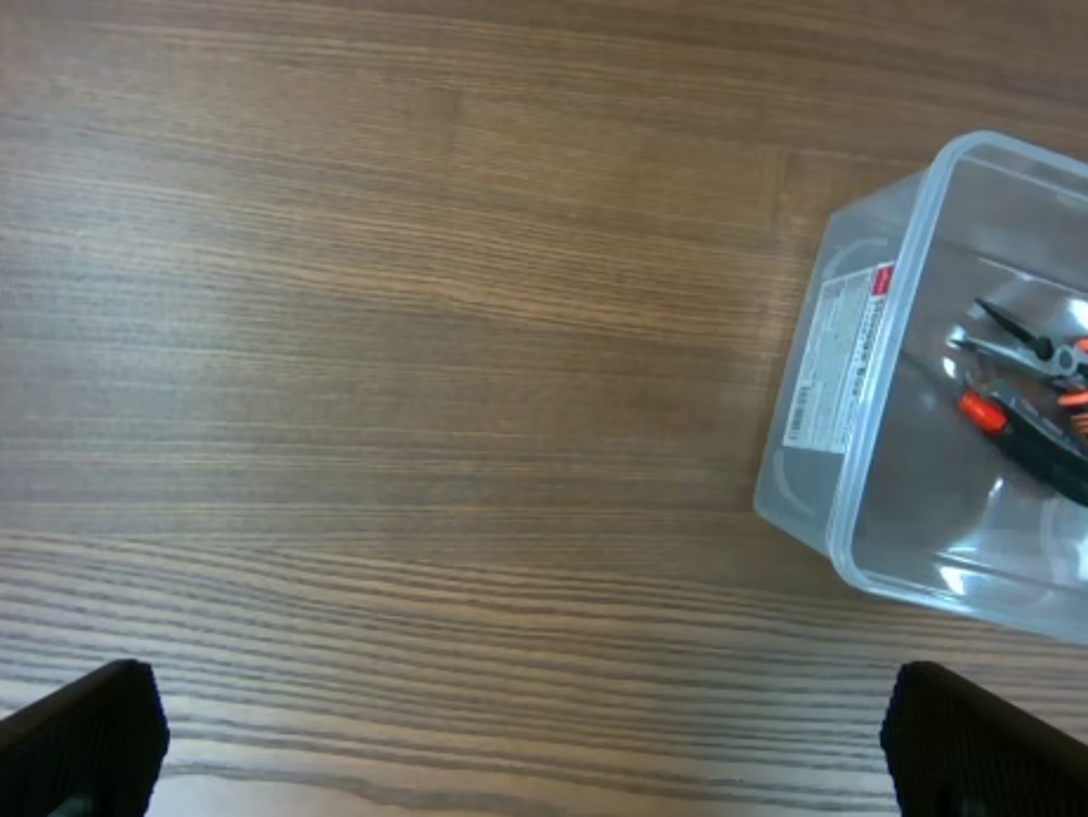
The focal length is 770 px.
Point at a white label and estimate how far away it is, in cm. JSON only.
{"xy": [850, 296], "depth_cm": 33.0}
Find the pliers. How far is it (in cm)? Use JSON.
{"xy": [1065, 364], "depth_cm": 39.7}
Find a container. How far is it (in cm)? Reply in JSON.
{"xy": [1018, 227], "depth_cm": 38.0}
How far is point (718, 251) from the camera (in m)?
0.38
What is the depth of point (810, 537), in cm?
32.7
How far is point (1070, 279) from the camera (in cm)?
41.2
